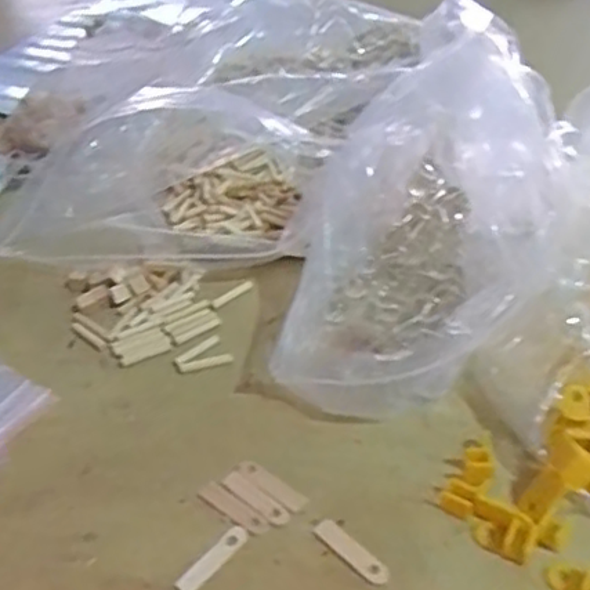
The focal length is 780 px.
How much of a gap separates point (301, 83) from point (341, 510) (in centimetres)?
36.3

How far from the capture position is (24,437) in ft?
1.36

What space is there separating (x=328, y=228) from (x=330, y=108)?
0.18 metres

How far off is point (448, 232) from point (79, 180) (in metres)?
0.27

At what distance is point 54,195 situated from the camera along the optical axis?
1.829 ft

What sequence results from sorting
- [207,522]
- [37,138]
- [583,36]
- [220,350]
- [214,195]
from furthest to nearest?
[583,36] > [37,138] > [214,195] > [220,350] > [207,522]

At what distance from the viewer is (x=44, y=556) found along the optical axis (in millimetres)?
362

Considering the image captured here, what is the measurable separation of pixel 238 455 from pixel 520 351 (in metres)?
0.15

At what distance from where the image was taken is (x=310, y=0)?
0.63 metres

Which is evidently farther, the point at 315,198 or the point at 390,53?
the point at 390,53

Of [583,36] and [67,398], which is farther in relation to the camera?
[583,36]

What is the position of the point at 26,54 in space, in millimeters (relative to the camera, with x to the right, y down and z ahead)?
(-287, -257, 813)

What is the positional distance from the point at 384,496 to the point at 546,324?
0.12 meters

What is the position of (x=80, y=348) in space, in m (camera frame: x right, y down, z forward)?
(-0.130, 0.033, 0.469)

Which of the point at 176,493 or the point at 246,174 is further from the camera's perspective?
the point at 246,174

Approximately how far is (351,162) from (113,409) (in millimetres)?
197

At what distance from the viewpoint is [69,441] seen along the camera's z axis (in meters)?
0.41

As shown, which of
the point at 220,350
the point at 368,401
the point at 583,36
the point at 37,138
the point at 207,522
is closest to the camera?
the point at 207,522

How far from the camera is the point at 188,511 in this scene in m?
0.38

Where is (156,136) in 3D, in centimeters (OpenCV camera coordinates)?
(-11.8, -13.6, 65.4)

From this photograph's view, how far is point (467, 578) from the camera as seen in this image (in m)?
0.34

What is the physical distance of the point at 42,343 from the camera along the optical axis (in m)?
0.47

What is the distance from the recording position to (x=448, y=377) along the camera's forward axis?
1.365 feet
